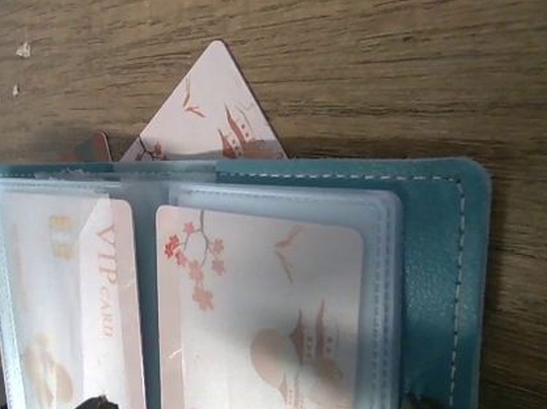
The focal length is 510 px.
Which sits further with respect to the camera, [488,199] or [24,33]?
[24,33]

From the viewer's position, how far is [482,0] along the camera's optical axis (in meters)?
0.09

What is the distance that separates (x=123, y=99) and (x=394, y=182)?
0.09 meters

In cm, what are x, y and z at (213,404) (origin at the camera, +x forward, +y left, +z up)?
(11.4, 1.4, -4.6)

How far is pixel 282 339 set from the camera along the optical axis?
101mm

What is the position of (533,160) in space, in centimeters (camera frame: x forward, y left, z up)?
(8.2, -4.1, 0.7)

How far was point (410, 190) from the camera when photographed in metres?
0.09

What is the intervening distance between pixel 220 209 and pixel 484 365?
0.191ft

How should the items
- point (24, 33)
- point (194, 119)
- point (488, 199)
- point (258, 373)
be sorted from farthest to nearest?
point (24, 33)
point (194, 119)
point (258, 373)
point (488, 199)

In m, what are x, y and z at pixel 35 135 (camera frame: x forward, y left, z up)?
(0.184, 0.086, 0.025)

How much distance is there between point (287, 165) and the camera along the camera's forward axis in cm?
10.4

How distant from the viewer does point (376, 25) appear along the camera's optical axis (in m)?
0.10

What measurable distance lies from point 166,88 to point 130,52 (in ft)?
0.06

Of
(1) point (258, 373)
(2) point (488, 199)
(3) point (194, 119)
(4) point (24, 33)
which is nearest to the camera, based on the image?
(2) point (488, 199)

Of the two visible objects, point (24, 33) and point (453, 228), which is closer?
point (453, 228)

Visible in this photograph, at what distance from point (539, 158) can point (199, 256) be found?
0.220 ft

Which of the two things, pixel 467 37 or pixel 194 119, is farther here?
pixel 194 119

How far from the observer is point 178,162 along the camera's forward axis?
12.7cm

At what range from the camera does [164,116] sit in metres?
0.14

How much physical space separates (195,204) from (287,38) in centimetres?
4.0

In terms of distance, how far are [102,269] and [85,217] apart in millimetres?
14

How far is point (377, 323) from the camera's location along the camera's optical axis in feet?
0.29

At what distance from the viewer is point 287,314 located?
99 mm
